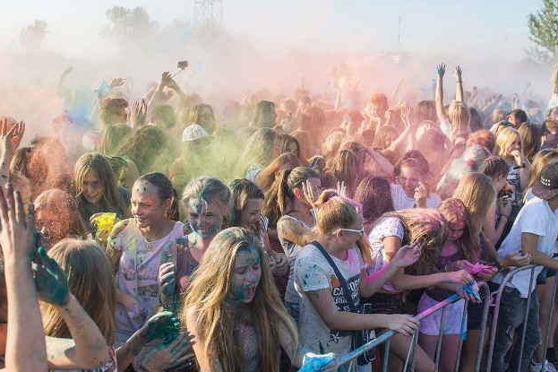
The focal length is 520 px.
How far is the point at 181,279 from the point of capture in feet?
10.2

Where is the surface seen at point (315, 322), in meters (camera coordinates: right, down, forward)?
(0.22, 0.81, 3.09)

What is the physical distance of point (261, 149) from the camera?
204 inches

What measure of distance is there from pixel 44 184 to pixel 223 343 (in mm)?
2826

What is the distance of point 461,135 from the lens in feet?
22.0

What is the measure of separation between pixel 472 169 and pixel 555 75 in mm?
9374

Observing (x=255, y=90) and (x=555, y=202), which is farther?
(x=255, y=90)

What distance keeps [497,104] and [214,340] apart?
48.2 feet

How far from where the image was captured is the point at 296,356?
103 inches

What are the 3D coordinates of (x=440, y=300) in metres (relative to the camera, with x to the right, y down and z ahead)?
(1.10, 0.79, 3.63)

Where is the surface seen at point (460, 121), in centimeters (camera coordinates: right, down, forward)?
(234, -83, 690)

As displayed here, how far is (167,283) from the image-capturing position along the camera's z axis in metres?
2.91

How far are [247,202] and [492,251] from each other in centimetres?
191

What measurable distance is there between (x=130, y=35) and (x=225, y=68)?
3.54 metres

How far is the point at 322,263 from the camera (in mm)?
3026

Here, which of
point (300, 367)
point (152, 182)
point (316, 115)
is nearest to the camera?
point (300, 367)

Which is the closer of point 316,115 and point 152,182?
point 152,182

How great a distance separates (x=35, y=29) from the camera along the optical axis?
10.7 metres

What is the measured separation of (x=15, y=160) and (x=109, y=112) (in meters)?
1.98

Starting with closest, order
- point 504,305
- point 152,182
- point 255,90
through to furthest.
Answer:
point 152,182, point 504,305, point 255,90

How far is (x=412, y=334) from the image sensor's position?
10.2ft

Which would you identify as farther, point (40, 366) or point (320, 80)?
point (320, 80)

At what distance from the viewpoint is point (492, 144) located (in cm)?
586
